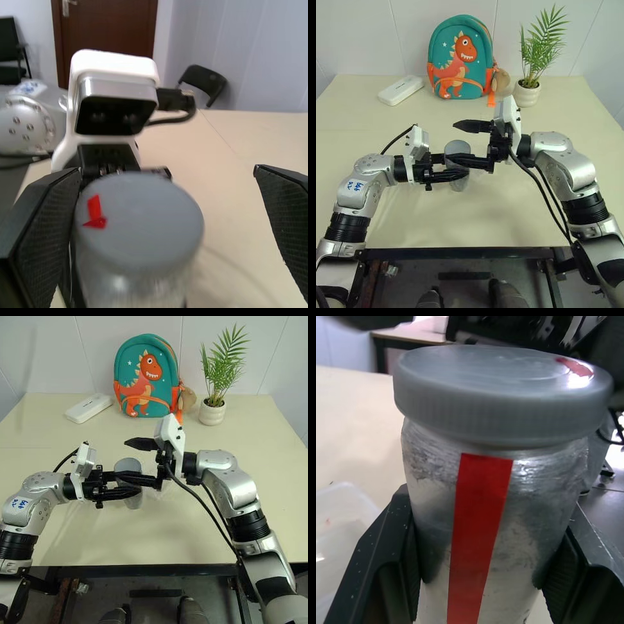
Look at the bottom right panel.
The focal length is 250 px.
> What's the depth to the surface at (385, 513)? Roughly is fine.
7 centimetres
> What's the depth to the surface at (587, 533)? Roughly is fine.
7 centimetres
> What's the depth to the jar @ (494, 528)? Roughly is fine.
6 centimetres
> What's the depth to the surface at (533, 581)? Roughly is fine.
7 centimetres
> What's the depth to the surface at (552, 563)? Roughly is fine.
7 centimetres
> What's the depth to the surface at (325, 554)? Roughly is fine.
22 centimetres
